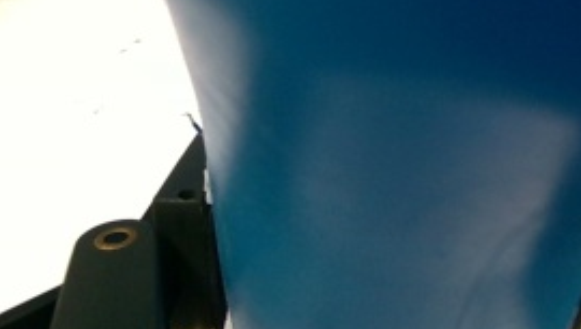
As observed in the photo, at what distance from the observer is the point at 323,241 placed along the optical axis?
0.063 metres

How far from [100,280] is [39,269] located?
13.2cm

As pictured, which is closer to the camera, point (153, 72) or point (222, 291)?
point (222, 291)

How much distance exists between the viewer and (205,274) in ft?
0.268

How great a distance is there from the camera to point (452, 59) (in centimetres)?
4.4

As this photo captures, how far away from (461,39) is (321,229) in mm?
30

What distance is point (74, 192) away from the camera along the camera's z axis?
0.204 m

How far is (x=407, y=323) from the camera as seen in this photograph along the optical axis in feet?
0.224

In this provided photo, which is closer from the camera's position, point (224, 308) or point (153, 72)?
point (224, 308)

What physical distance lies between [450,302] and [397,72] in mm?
36

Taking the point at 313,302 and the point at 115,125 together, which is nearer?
the point at 313,302

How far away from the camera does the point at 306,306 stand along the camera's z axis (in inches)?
2.79

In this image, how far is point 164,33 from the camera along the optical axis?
0.961ft

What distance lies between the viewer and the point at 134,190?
20.4 centimetres

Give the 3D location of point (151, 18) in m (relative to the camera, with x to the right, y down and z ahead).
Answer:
(-0.092, -0.097, 0.307)

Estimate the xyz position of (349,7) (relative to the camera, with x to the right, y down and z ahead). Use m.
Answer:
(0.006, -0.015, 0.044)

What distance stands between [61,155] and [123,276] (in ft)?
0.569

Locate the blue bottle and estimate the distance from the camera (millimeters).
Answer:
[418, 138], 50 millimeters
